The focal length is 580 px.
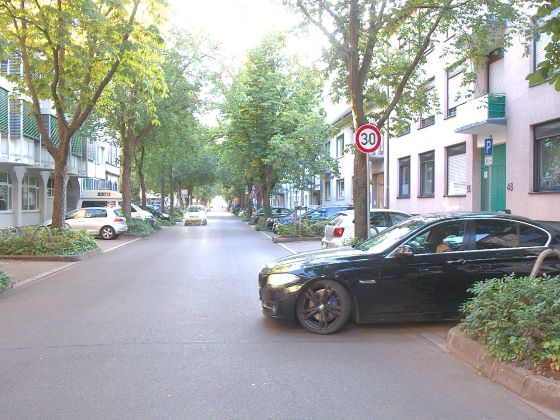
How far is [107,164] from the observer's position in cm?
5560

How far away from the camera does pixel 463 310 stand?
6224mm

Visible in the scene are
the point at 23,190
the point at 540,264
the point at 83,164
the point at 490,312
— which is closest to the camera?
the point at 490,312

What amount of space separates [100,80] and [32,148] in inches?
488

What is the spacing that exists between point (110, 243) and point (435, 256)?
20722 millimetres

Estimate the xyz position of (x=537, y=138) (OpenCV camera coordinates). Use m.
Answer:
(7.57, -2.00, 16.80)

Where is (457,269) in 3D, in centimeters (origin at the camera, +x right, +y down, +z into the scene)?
(221, 70, 717)

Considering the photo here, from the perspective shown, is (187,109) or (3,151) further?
(187,109)

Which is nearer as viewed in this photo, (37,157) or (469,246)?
(469,246)

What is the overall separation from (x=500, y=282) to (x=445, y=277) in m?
1.15

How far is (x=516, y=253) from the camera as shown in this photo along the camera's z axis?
23.6 ft

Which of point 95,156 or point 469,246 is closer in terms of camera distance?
point 469,246

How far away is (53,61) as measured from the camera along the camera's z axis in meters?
16.4

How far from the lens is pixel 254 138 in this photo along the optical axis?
39306mm

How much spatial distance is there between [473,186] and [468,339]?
15.9m

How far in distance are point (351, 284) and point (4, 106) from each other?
2382 cm

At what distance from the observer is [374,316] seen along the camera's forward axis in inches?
284

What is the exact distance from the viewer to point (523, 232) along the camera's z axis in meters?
7.86

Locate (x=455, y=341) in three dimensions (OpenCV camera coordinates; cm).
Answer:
(190, 135, 623)

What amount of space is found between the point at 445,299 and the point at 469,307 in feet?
3.51

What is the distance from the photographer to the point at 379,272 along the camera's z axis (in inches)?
281

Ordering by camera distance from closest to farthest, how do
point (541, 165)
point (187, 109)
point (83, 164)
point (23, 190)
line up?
1. point (541, 165)
2. point (23, 190)
3. point (187, 109)
4. point (83, 164)

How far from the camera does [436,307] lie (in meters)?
7.22
